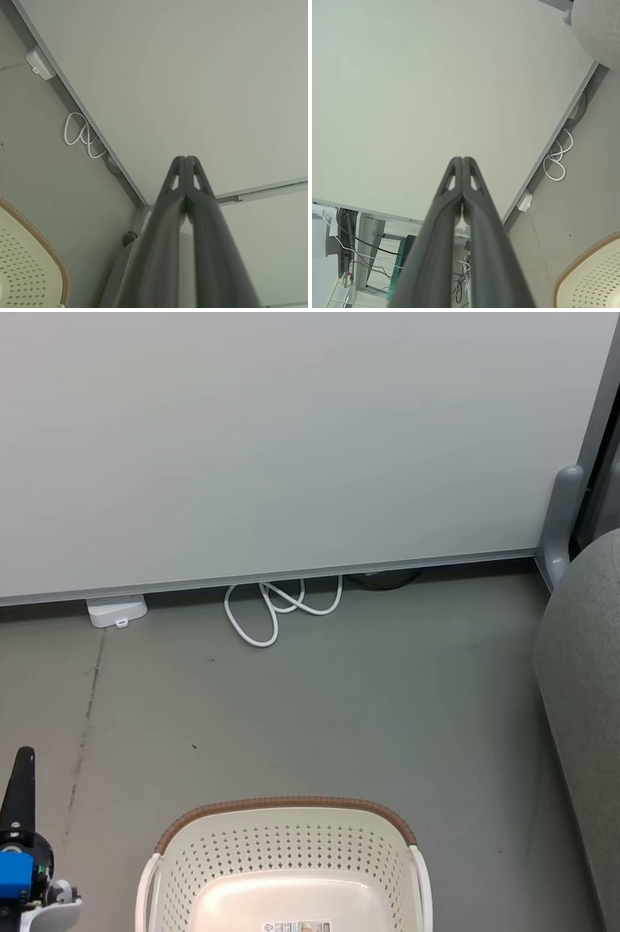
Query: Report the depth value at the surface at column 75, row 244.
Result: 70.0 centimetres
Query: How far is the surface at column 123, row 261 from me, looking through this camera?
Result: 72.7 centimetres
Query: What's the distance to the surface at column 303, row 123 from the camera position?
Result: 63.1 centimetres
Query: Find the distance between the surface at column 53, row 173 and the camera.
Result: 70.0 centimetres
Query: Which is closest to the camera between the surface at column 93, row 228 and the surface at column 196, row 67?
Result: The surface at column 196, row 67
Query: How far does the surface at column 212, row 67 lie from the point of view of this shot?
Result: 60.7 centimetres
